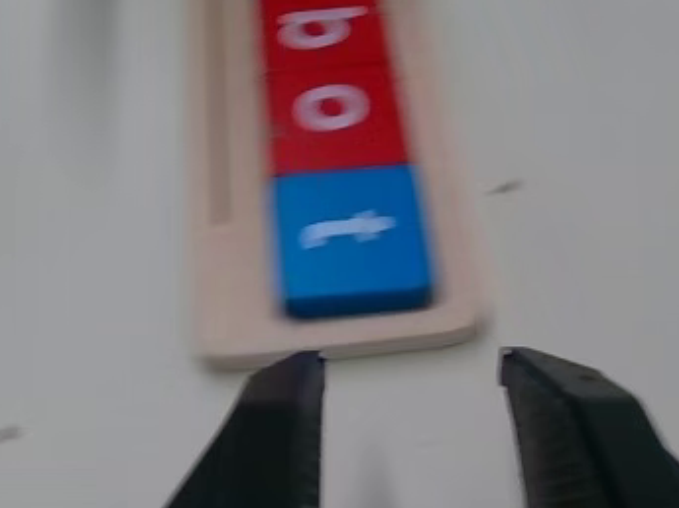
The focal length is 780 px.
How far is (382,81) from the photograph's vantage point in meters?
0.183

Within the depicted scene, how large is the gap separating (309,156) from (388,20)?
0.165 ft

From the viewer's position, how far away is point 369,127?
0.576 feet

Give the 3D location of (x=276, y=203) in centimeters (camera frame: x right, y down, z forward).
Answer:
(-1.3, -1.0, 16.4)

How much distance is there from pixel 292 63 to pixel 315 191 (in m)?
0.039

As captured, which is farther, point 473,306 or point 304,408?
point 473,306

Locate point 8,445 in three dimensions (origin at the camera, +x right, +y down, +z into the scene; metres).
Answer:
(-0.063, 0.037, 0.146)

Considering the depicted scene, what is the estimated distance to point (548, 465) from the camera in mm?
82

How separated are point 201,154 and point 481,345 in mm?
78

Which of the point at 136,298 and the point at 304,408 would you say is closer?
the point at 304,408

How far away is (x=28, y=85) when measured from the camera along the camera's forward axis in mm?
201

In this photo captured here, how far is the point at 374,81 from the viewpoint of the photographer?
0.183 metres

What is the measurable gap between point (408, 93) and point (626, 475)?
13.1 cm

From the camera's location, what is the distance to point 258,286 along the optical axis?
0.521 feet

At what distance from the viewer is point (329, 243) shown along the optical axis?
0.158m

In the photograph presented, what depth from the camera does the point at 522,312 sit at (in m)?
0.155

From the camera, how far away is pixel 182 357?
0.512ft

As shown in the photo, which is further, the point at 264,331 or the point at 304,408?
the point at 264,331

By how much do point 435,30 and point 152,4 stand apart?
7.8cm

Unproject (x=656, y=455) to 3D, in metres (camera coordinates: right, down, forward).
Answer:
(0.029, 0.018, 0.069)

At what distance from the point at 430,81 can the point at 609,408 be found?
0.127 meters
